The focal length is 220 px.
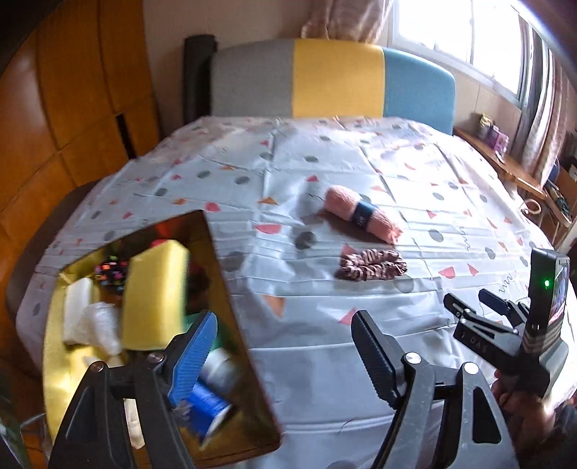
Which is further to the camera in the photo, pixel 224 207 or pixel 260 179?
pixel 260 179

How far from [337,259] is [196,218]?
7.46 inches

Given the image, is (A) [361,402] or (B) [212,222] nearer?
(A) [361,402]

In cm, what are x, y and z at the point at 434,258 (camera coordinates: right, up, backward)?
(22.5, -1.0, -27.7)

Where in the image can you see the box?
(217,285)

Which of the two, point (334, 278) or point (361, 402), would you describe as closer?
point (361, 402)

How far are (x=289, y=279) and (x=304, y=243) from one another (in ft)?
0.201

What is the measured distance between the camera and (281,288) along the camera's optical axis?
0.250 metres

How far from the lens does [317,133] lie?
54.3 centimetres

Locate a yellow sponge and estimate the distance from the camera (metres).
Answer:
[153, 292], 0.169 metres

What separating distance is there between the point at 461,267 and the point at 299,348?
27.9 centimetres

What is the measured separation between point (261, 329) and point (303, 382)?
0.069m

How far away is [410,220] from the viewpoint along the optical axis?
1.086 feet

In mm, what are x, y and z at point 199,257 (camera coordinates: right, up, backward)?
(-112, -7, -280)

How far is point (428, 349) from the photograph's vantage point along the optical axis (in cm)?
19.2

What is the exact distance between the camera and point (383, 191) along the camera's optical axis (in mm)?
383

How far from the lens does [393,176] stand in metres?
0.429

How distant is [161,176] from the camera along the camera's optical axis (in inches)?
17.60

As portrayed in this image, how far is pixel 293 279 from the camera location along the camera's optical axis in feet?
0.849
